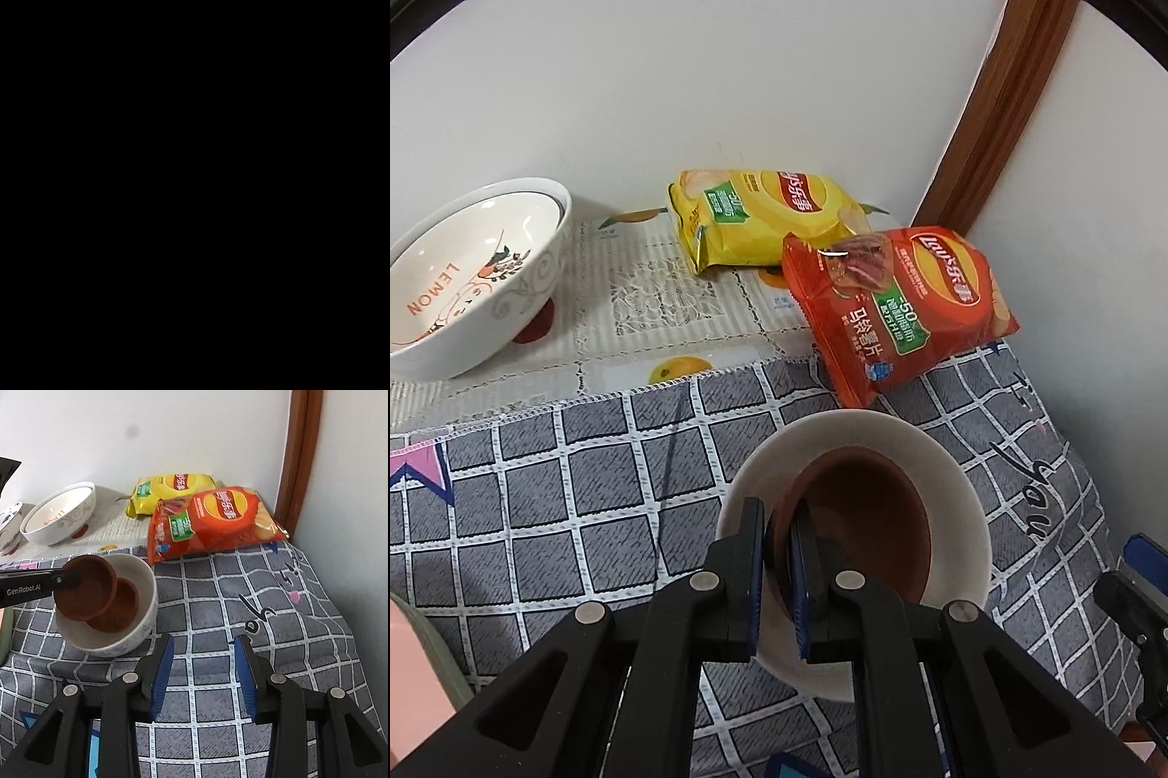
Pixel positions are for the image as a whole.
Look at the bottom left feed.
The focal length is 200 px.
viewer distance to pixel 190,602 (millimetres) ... 245
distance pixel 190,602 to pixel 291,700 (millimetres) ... 190
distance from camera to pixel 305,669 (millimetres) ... 183
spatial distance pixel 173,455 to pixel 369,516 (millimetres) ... 414
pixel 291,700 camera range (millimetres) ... 60
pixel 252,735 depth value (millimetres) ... 149
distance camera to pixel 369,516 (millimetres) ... 218
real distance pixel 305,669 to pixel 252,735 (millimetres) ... 91
